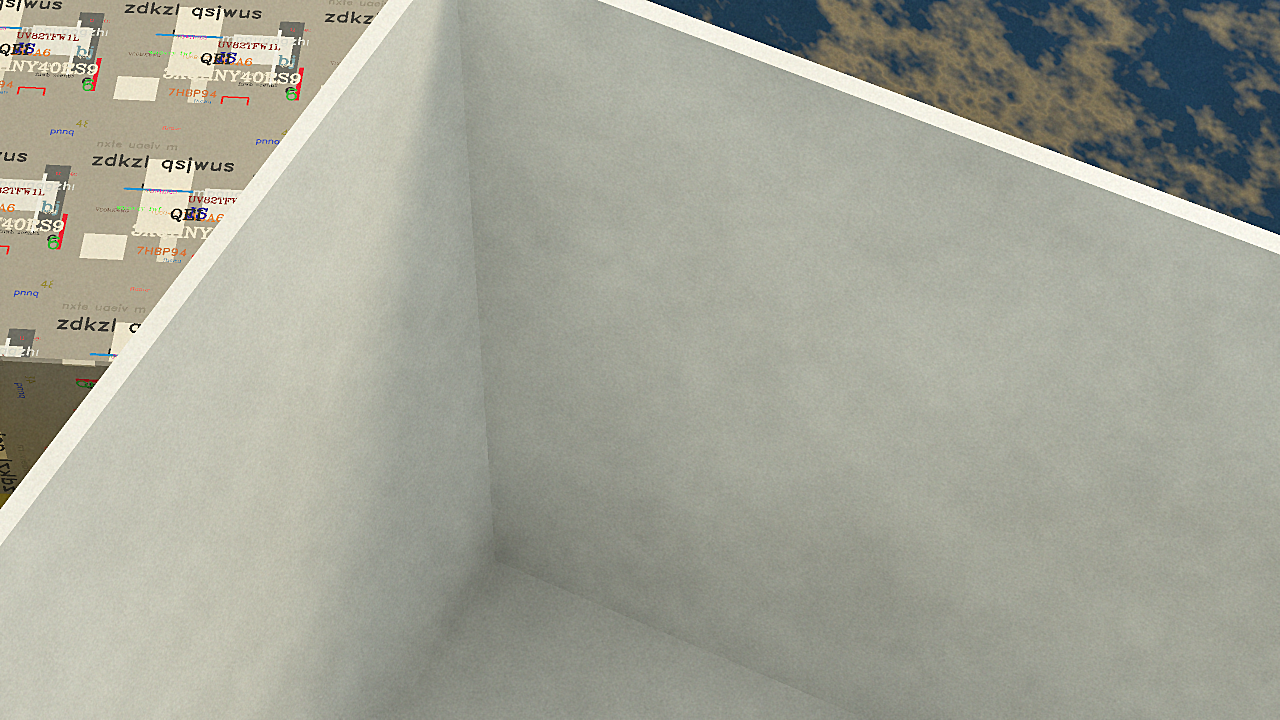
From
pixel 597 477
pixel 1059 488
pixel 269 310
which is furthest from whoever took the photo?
pixel 597 477

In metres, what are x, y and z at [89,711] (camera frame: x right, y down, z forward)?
(-0.106, 0.068, 0.684)

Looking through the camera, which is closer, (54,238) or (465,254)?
(465,254)

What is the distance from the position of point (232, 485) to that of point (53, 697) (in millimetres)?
64

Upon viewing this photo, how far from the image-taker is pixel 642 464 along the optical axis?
81.7cm

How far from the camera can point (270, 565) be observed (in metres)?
0.743

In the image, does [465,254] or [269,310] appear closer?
[269,310]

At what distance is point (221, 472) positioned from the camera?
0.700 m

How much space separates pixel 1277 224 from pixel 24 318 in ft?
1.965

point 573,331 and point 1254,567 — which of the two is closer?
point 1254,567

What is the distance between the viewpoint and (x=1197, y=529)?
73.4 cm

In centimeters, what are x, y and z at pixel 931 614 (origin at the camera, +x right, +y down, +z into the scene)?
(6.6, 5.8, 80.5)

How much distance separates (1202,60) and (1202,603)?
0.554 meters

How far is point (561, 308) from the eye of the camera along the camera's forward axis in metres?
0.786

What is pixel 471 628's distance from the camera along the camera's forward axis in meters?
0.869

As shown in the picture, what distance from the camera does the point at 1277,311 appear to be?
672 mm

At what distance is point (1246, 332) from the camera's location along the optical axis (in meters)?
0.681

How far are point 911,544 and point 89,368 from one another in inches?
8.15

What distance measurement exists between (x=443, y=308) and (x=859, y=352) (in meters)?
0.097

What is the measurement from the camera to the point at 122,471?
657 millimetres

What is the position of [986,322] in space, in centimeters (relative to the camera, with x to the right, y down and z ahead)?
(7.0, -0.8, 71.7)

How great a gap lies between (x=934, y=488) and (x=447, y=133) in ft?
0.429

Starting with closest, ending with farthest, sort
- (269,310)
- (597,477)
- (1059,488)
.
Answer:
(269,310) → (1059,488) → (597,477)
